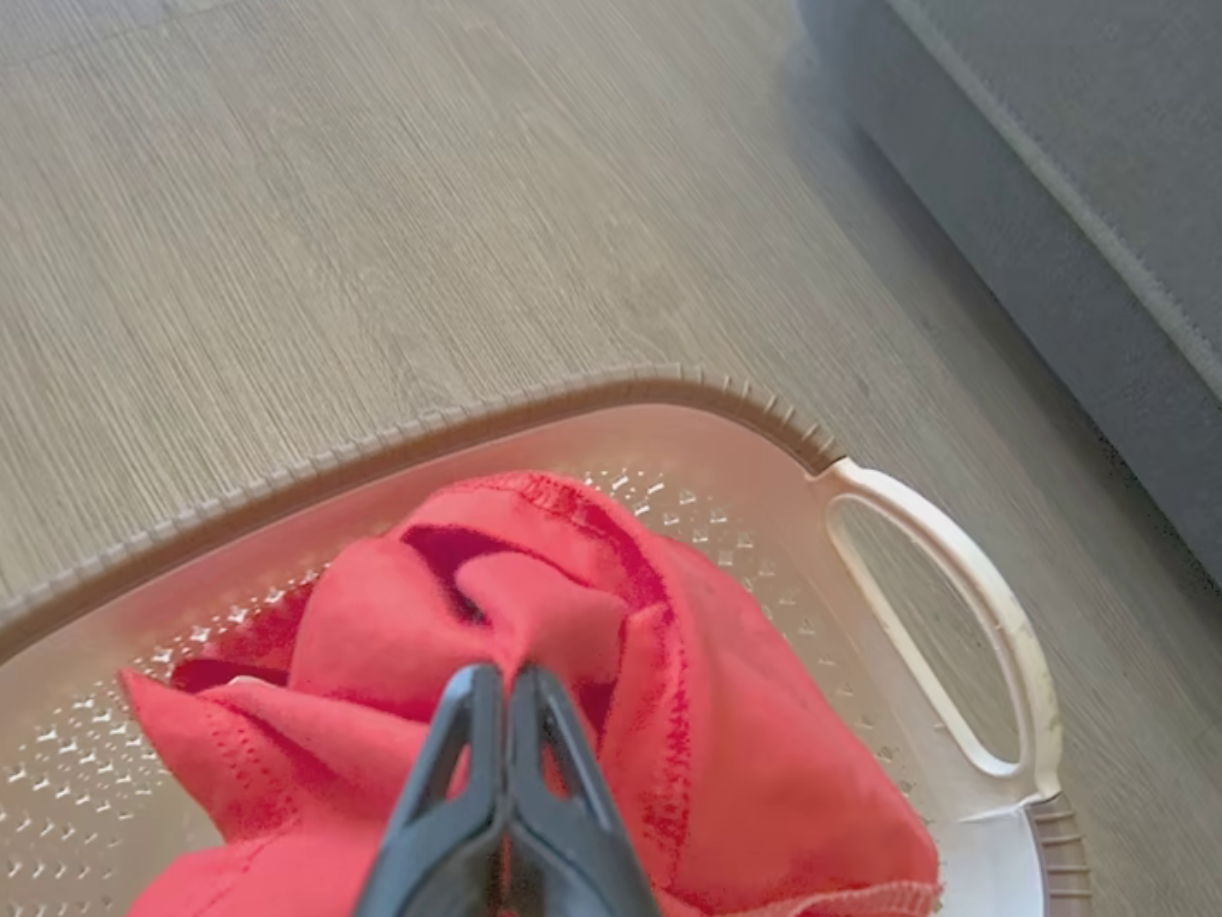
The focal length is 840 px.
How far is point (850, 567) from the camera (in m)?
0.268
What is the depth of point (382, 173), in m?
0.452
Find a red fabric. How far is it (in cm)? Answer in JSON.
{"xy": [520, 574], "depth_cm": 12.7}
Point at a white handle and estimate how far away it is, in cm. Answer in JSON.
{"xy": [858, 484], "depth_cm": 25.1}
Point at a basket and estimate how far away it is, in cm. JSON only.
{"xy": [14, 815], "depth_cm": 23.5}
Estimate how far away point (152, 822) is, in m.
0.306
